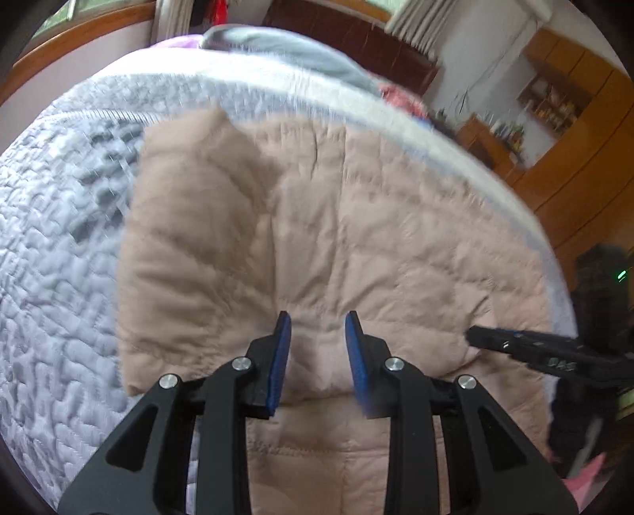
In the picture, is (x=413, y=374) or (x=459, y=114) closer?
(x=413, y=374)

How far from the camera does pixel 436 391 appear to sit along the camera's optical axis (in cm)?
6.7

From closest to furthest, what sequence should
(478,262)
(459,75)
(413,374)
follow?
(413,374), (478,262), (459,75)

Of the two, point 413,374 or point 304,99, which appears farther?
point 304,99

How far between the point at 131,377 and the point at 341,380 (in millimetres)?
121

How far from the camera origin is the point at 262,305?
145 millimetres

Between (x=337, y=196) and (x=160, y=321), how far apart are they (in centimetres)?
17.3

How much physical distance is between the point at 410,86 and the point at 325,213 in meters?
2.823

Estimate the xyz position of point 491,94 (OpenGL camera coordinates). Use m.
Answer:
(2.248, 2.149, -1.939)

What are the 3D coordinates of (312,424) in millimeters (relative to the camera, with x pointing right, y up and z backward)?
(-3, -99, -124)

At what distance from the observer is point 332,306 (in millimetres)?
166

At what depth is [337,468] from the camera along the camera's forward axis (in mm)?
114

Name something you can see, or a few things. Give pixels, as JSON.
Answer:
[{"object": "bed cover", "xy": [60, 258]}]

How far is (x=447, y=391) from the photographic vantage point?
0.067 metres

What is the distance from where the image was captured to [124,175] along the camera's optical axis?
0.565 feet

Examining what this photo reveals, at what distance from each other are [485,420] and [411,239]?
194 mm

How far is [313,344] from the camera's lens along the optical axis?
14.8 centimetres

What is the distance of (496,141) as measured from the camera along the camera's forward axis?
6.255 ft
